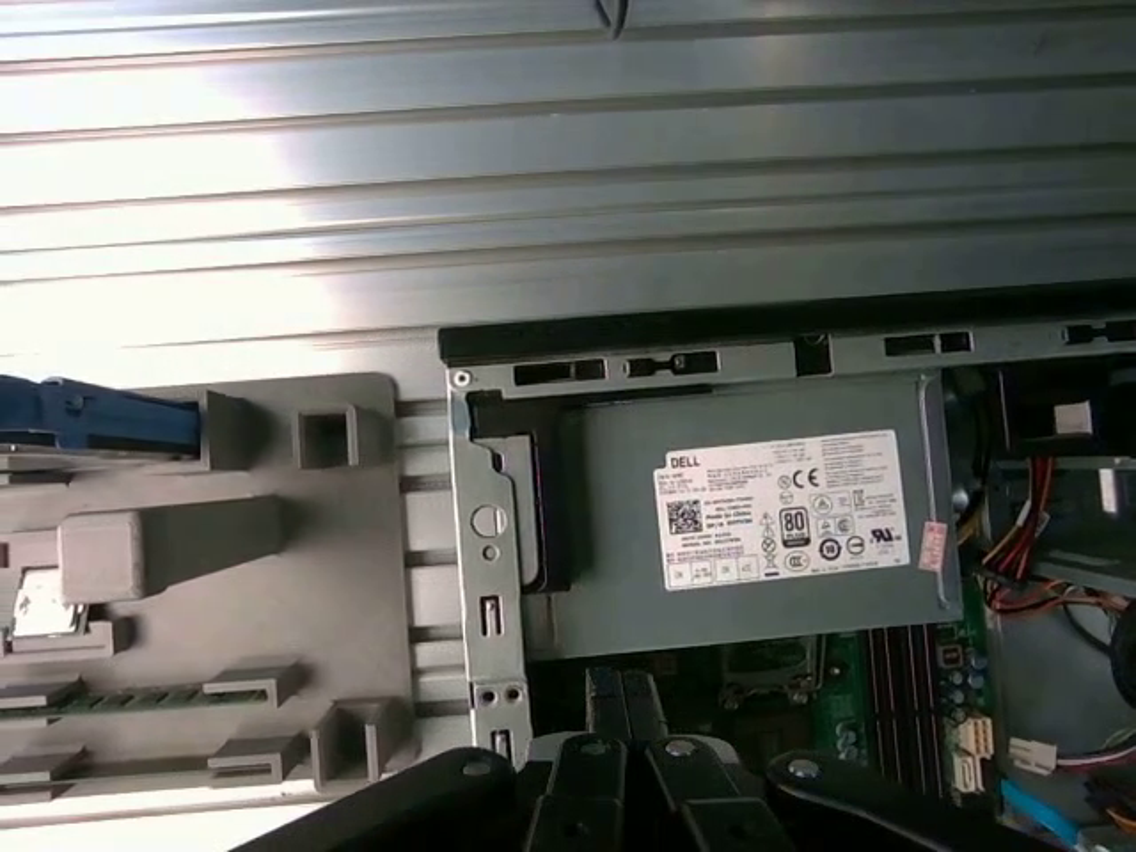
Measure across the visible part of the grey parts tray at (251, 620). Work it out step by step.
Actual span ≈ 19.7 cm
Edge pixels: (188, 388), (208, 783)
Span in pixels = √((208 − 188)² + (783 − 388)²) = 396 px
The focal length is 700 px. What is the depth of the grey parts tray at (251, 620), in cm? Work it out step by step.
Depth = focal length × actual span / span in pixels = 700 × 19.7 / 396 = 34.8 cm
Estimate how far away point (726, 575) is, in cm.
21.7
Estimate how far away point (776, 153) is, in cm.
38.4
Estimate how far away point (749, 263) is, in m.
0.381
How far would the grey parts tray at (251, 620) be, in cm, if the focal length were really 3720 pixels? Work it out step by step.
Depth = focal length × actual span / span in pixels = 3720 × 19.7 / 396 = 185.1 cm
